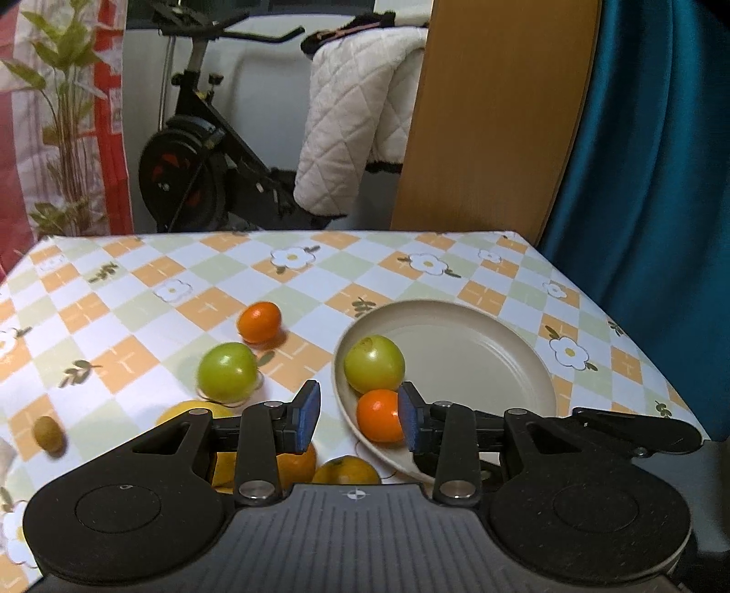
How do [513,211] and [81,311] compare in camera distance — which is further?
[513,211]

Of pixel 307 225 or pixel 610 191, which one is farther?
pixel 307 225

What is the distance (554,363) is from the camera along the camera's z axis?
1.082 feet

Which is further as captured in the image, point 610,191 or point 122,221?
point 122,221

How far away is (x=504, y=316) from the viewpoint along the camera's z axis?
38.5 centimetres

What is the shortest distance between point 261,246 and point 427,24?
0.760 meters

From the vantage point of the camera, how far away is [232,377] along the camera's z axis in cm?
22.7

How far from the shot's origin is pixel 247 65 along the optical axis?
3.481ft

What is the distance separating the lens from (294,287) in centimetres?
37.8

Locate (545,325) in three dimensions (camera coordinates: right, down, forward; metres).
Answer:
(0.235, 0.021, 0.382)

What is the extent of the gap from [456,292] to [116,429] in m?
0.388

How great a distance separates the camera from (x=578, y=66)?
0.405m

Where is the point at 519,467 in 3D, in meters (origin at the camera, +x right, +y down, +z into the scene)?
(0.038, 0.037, 0.067)

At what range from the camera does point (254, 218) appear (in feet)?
3.740

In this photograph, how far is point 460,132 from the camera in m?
0.555

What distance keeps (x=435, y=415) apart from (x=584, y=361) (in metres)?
0.330

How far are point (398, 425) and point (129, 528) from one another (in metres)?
0.192

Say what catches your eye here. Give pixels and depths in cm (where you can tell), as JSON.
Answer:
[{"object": "small orange fruit", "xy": [379, 416], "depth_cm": 21.8}, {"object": "exercise bike", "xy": [196, 164], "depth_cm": 102.4}, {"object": "white quilt", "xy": [356, 119], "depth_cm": 69.1}, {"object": "small brown fruit", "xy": [48, 434]}, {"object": "green fruit", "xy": [227, 374], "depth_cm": 22.6}, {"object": "beige plate", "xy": [479, 361], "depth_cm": 31.0}]
